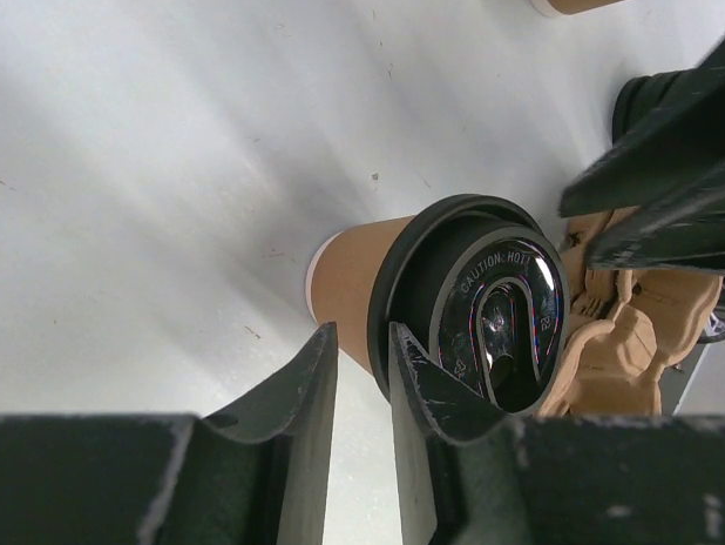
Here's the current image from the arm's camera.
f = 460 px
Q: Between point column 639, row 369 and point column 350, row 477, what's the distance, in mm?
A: 187 millimeters
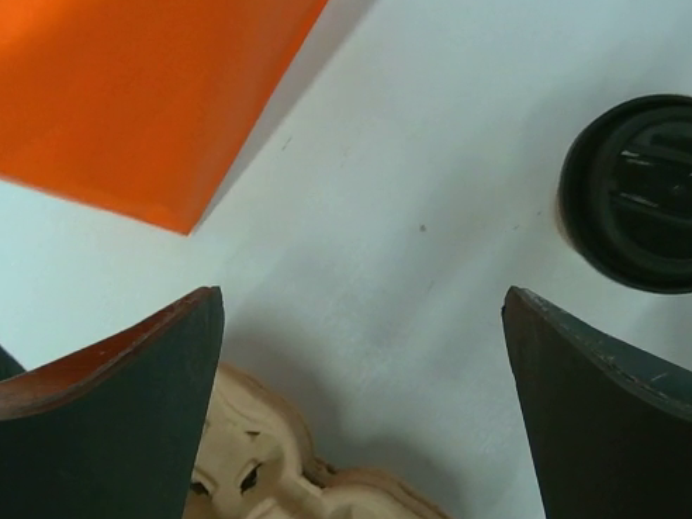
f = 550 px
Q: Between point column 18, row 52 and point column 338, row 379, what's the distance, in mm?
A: 244 millimeters
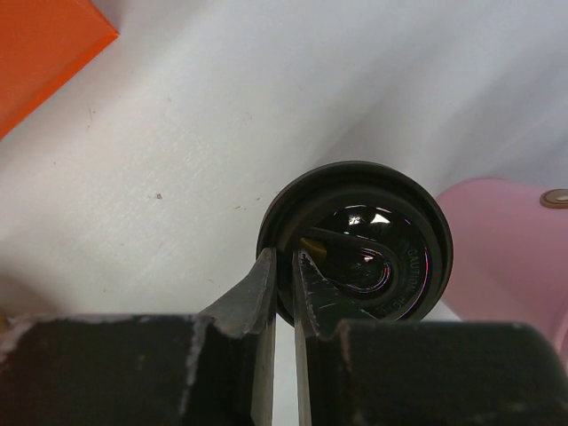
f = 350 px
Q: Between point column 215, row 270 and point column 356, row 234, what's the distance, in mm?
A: 143 millimeters
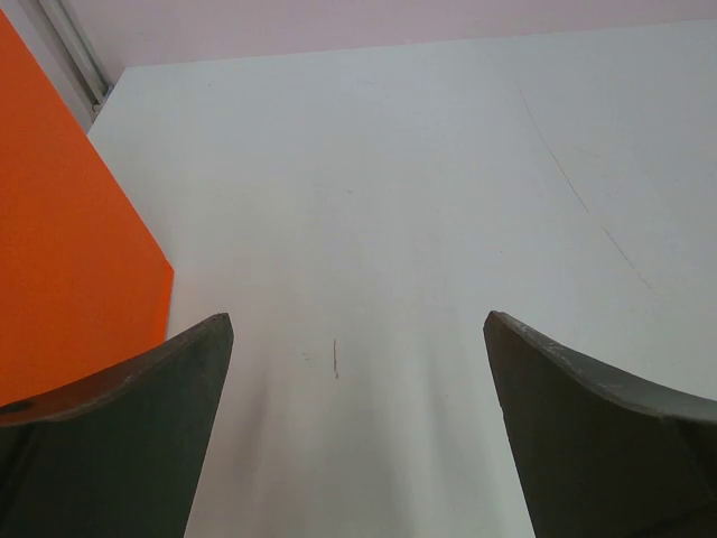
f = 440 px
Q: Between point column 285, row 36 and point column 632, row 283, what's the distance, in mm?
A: 439 millimeters
